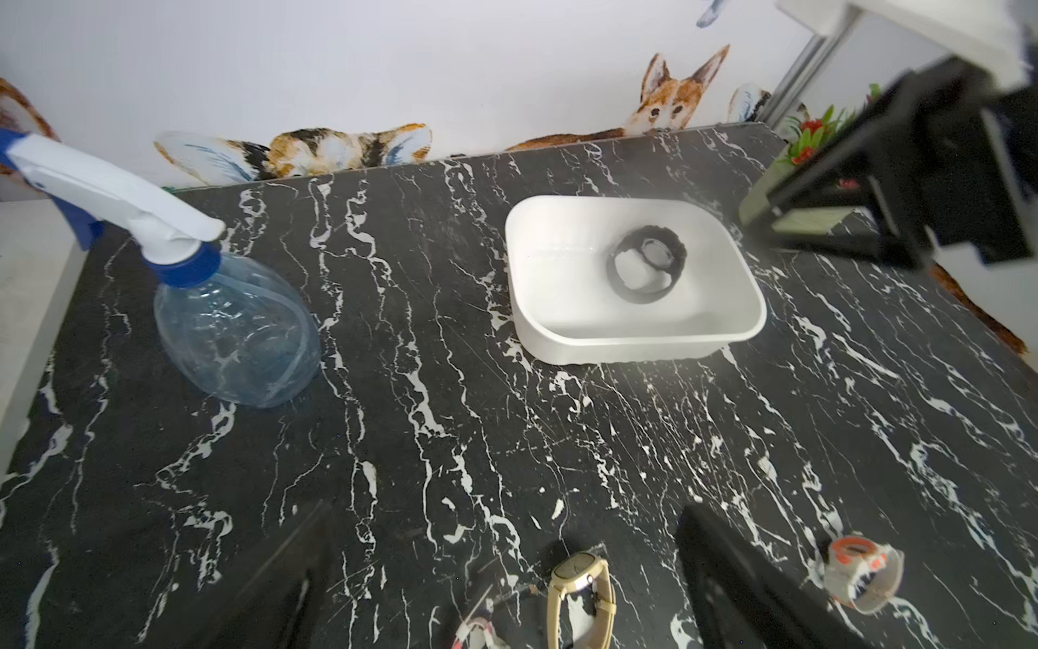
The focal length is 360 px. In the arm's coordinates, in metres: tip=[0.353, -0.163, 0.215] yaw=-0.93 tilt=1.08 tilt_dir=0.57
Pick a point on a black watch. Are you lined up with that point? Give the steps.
Black watch: pixel (639, 293)
Going straight down, the gripper lands at: (468, 559)
Gap right in the image ≈ 0.164 m
Gap up in the image ≈ 0.222 m
Image right, in the arm's axes = (cos(yaw), sin(yaw)) = (cos(-0.93), sin(-0.93)) = (0.598, -0.802)
Image up, in the arm's axes = (-sin(yaw), cos(yaw)) = (0.802, 0.598)
Move = gap right * image right + gap up * image up = 0.164 * (0.598, -0.802) + 0.222 * (0.802, 0.598) = (0.276, 0.001) m
New position = tip + move = (0.353, -0.163) + (0.276, 0.001) = (0.629, -0.162) m
Distance to move = sqrt(0.276^2 + 0.001^2) = 0.276 m
Lined up (within 0.02 m)? 0.276 >= 0.02, so no
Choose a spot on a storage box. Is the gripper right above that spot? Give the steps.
Storage box: pixel (636, 343)
Going straight down, the gripper lands at: (468, 559)
Gap right in the image ≈ 0.127 m
Gap up in the image ≈ 0.141 m
Image right, in the arm's axes = (cos(yaw), sin(yaw)) = (cos(-0.93), sin(-0.93)) = (0.598, -0.802)
Image up, in the arm's axes = (-sin(yaw), cos(yaw)) = (0.802, 0.598)
Move = gap right * image right + gap up * image up = 0.127 * (0.598, -0.802) + 0.141 * (0.802, 0.598) = (0.189, -0.018) m
New position = tip + move = (0.353, -0.163) + (0.189, -0.018) = (0.542, -0.181) m
Distance to move = sqrt(0.189^2 + (-0.018)^2) = 0.190 m
Lined up (within 0.02 m)? 0.190 >= 0.02, so no
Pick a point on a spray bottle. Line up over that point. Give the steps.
Spray bottle: pixel (235, 332)
Going straight down, the gripper lands at: (468, 559)
Gap right in the image ≈ -0.156 m
Gap up in the image ≈ 0.108 m
Image right, in the arm's axes = (cos(yaw), sin(yaw)) = (cos(-0.93), sin(-0.93)) = (0.598, -0.802)
Image up, in the arm's axes = (-sin(yaw), cos(yaw)) = (0.802, 0.598)
Move = gap right * image right + gap up * image up = -0.156 * (0.598, -0.802) + 0.108 * (0.802, 0.598) = (-0.007, 0.190) m
New position = tip + move = (0.353, -0.163) + (-0.007, 0.190) = (0.346, 0.027) m
Distance to move = sqrt((-0.007)^2 + 0.190^2) = 0.190 m
Lined up to begin with (within 0.02 m)? 0.190 >= 0.02, so no
